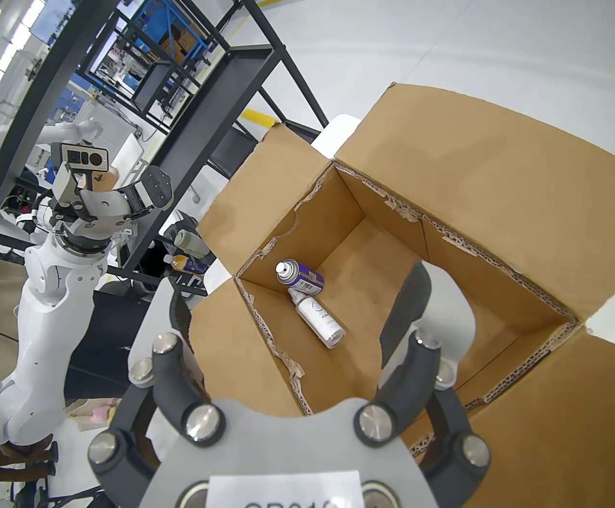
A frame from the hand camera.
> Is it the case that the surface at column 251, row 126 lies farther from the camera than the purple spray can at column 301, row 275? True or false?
True
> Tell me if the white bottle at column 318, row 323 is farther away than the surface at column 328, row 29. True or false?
False
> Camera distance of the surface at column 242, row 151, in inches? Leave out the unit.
59.6
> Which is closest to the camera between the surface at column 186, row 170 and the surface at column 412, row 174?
surface at column 412, row 174
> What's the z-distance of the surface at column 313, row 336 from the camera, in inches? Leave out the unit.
15.4
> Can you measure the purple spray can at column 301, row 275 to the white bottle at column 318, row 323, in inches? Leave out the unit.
3.3
